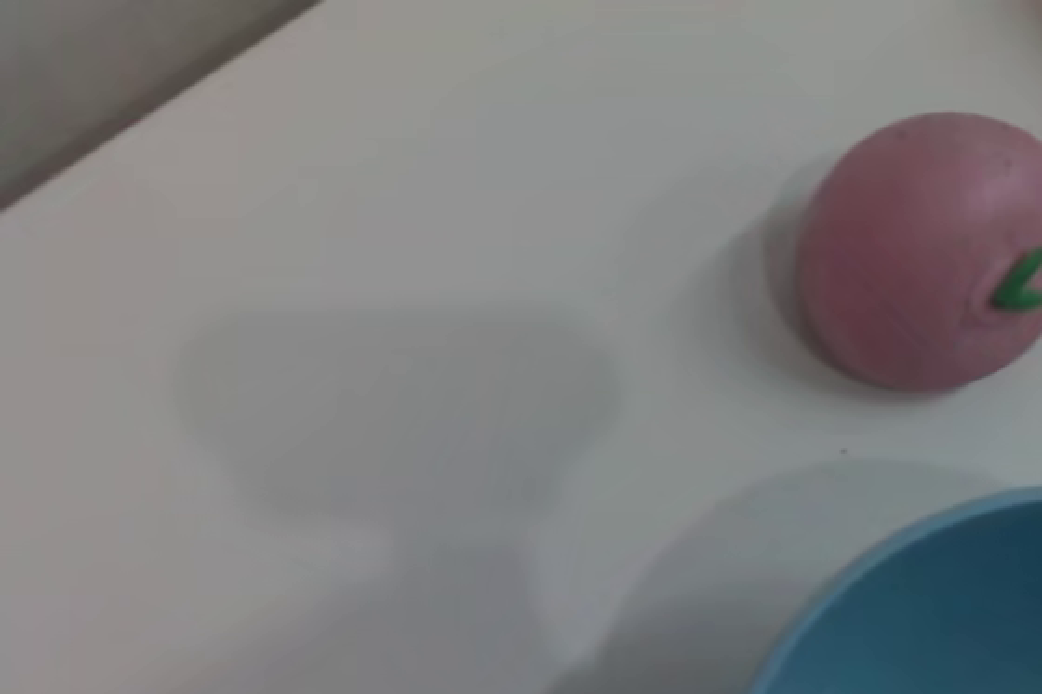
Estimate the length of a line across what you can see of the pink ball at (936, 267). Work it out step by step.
True span ≈ 6.4 cm
Opposite edges: (936, 114), (936, 389)
Apparent span = 389 − 114 = 275 px
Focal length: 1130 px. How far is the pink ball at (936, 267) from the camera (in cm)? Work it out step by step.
Depth = focal length × true span ÷ apparent span = 1130 × 6.4 ÷ 275 = 26.3 cm
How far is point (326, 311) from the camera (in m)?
0.288
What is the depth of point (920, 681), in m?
0.249
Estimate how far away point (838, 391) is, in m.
0.287
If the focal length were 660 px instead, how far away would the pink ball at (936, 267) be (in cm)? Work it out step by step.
Depth = focal length × true span ÷ apparent span = 660 × 6.4 ÷ 275 = 15.4 cm
